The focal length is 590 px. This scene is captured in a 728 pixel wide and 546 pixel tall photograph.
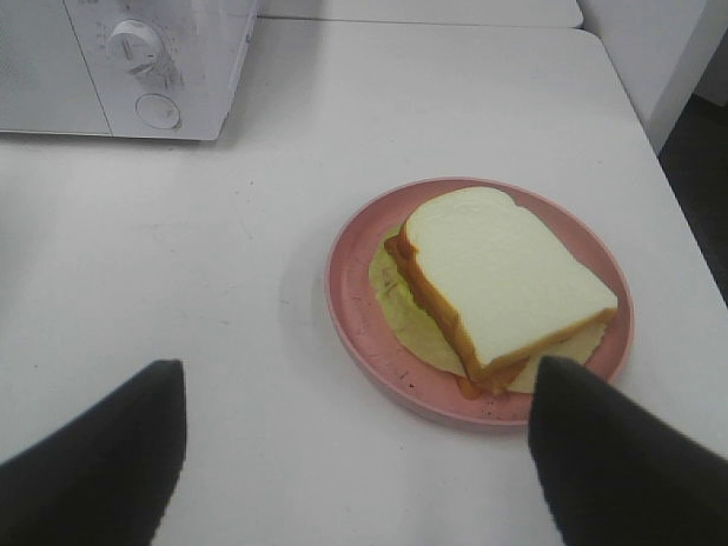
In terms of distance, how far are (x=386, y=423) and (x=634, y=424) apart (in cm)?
28.9

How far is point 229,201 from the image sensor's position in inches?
19.11

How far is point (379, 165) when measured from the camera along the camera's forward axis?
1.706 ft

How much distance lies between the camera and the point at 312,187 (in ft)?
1.636

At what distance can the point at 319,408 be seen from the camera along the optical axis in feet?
1.228

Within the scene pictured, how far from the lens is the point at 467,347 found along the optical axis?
0.357 metres

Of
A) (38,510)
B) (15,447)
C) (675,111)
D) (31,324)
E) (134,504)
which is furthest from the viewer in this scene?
(675,111)

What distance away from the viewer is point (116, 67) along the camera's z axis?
0.453m

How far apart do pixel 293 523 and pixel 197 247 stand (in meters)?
0.217

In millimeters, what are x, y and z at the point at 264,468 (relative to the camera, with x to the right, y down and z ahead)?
(-58, 114, 350)

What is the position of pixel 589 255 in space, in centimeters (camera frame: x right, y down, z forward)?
(16.4, -1.3, 43.2)

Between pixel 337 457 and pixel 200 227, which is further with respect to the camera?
pixel 200 227

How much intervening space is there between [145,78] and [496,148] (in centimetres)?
30.8

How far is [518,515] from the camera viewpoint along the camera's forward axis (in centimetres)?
34.0

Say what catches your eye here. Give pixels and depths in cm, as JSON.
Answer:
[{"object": "pink plate", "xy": [357, 321], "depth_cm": 40.7}]

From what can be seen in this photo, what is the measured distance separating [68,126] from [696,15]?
533 mm

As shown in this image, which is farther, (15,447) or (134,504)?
(15,447)

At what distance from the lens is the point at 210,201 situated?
48.5 centimetres
